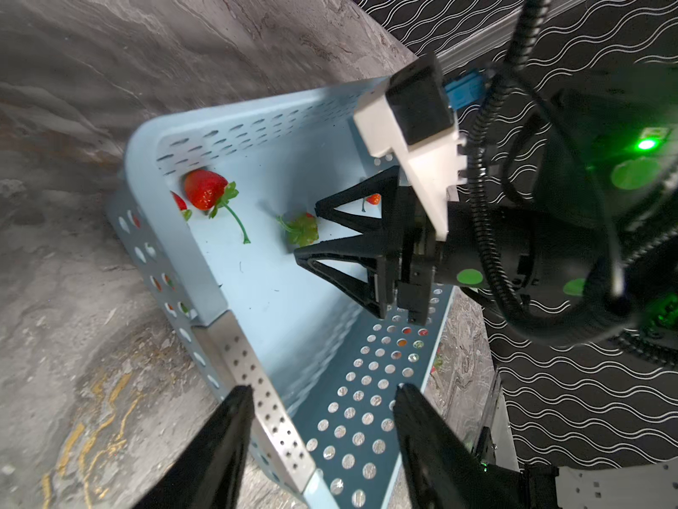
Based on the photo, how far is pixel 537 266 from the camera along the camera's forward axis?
0.191 meters

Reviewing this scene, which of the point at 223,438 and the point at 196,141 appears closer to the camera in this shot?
the point at 223,438

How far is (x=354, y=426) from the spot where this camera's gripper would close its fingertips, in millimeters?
132

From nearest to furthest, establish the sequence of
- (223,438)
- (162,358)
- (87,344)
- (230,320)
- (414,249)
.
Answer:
(223,438)
(230,320)
(87,344)
(162,358)
(414,249)

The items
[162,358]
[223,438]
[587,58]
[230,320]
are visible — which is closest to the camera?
[223,438]

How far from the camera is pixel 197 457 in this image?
0.215ft

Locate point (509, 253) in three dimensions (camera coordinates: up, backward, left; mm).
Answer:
(1, -193, -112)

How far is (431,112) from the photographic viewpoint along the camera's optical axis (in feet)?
0.496

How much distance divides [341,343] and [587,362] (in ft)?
2.244

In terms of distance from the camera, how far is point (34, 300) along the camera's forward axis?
120 millimetres

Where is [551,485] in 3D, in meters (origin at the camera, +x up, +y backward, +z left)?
(-0.324, -0.456, -0.318)

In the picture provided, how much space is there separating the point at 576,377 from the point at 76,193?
2.991 ft

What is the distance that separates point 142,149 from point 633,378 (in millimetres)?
902

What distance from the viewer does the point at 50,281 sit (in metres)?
0.124

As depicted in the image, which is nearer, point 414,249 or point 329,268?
point 414,249

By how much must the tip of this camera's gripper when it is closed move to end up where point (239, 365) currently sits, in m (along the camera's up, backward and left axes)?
(0.009, -0.007, 0.033)

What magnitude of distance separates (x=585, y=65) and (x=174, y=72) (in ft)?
2.494

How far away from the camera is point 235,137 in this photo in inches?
5.81

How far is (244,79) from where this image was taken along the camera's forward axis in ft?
0.730

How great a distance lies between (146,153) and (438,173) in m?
0.149

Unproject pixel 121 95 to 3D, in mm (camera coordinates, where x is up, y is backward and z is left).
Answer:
(84, -153, 124)

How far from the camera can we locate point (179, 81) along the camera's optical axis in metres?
0.180

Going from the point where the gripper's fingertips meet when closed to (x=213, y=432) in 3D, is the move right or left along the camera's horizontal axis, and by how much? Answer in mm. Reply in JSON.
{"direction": "left", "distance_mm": 28}

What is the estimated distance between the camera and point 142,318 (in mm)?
152

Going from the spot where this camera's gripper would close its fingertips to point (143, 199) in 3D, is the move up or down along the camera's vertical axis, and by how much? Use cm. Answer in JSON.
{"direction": "up", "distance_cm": 6.2}

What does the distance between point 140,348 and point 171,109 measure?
0.446 feet

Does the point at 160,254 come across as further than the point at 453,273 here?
No
